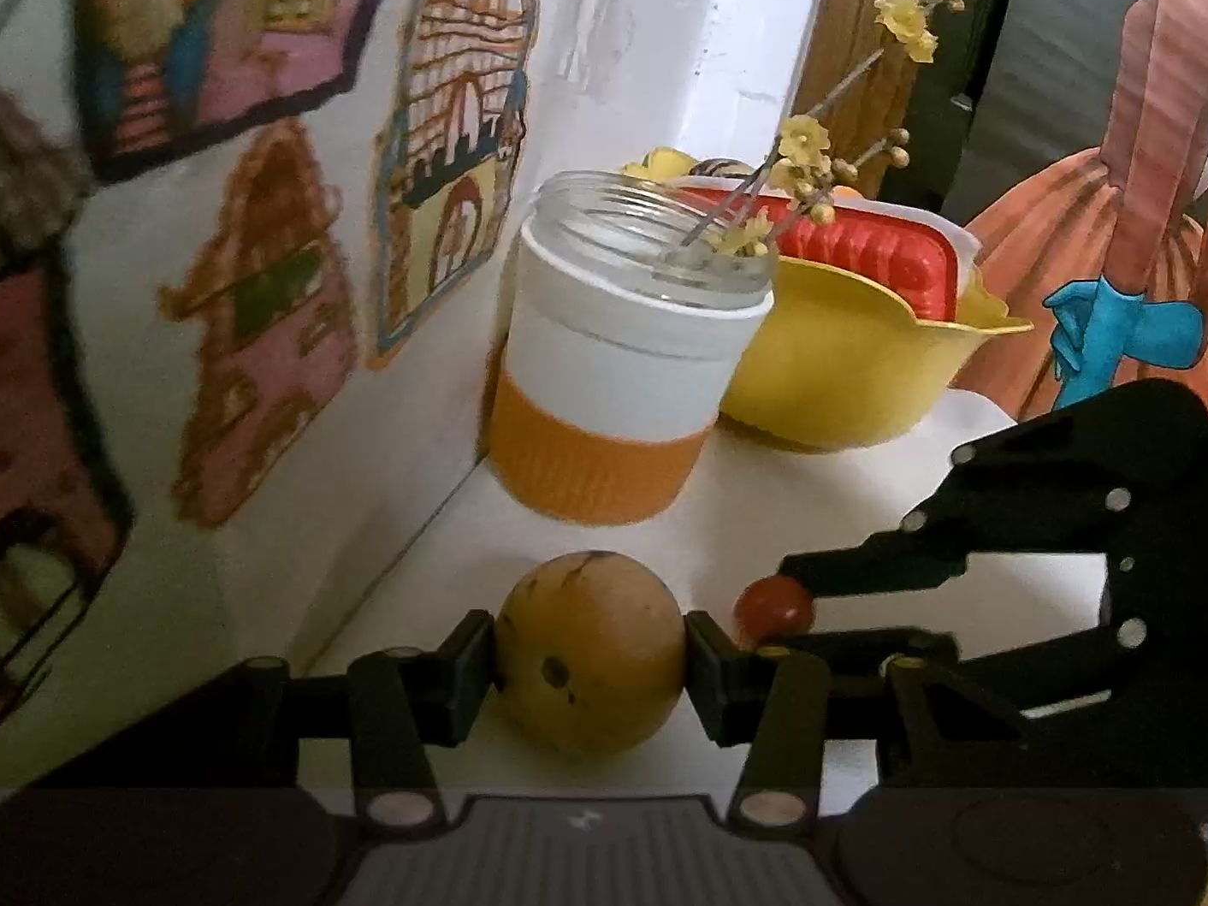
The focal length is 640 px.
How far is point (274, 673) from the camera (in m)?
0.091
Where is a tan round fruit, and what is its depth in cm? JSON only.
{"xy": [590, 653], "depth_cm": 13.0}
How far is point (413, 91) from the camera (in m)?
0.102
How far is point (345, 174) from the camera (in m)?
0.092
